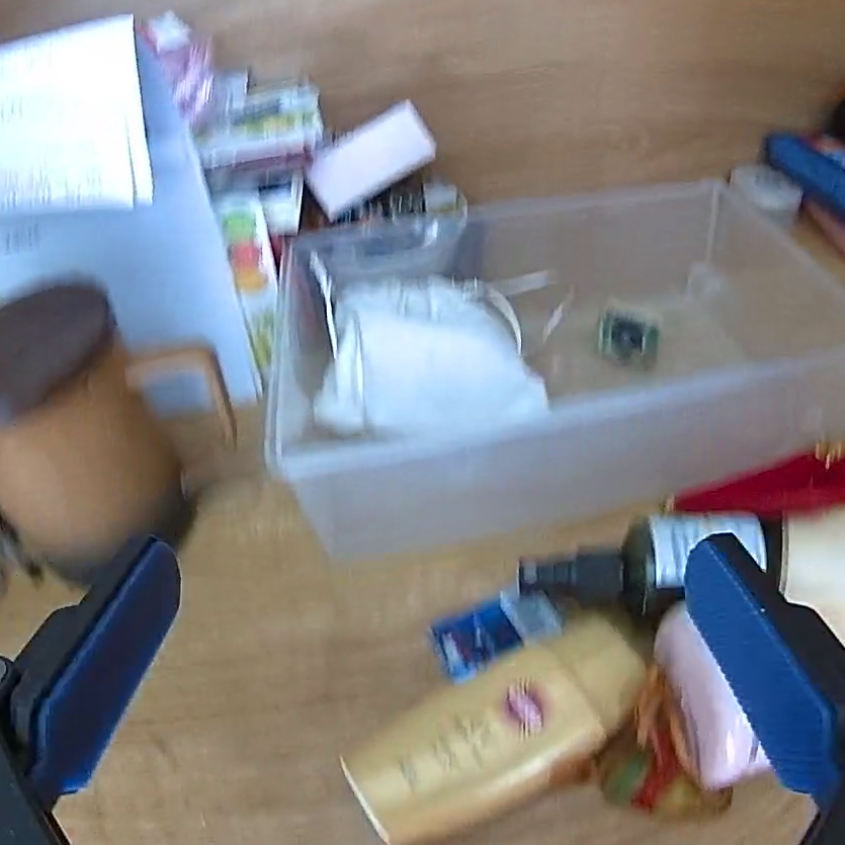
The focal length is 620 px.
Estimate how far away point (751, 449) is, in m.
0.248
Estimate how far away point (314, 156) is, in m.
0.336
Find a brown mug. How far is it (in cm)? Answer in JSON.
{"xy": [31, 393], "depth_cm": 17.9}
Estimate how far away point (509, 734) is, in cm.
16.8
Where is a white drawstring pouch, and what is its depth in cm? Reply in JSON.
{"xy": [431, 352], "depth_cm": 28.4}
